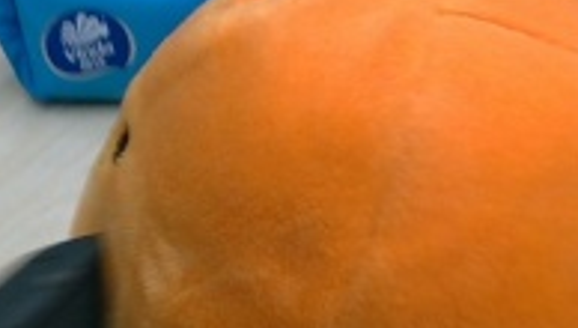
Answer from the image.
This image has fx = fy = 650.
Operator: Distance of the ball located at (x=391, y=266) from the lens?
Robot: Looks like 65 millimeters.
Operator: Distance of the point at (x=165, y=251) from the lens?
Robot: Looks like 75 millimeters.
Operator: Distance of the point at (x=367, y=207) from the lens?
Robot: Looks like 67 millimeters.
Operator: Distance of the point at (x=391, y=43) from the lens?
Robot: Looks like 72 millimeters.
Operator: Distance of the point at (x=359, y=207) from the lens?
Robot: Looks like 67 millimeters.
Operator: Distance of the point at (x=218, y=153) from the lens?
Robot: Looks like 73 millimeters.
